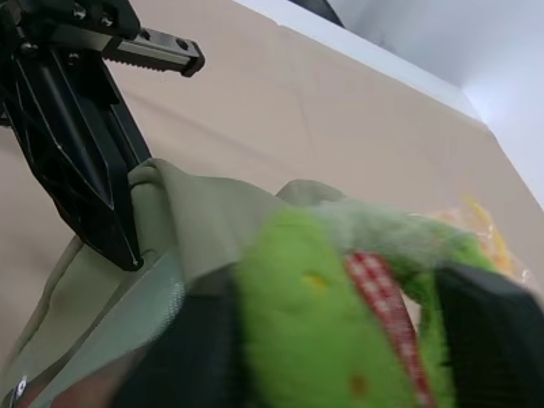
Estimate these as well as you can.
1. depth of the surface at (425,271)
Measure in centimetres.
The camera is 9.6 centimetres from the surface at (425,271).
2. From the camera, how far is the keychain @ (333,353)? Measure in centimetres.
8.2 centimetres, roughly.
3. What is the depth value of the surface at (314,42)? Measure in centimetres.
I'd say 72.2 centimetres.
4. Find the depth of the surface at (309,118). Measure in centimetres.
Estimated at 54.2 centimetres.
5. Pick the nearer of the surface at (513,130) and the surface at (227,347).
That's the surface at (227,347).
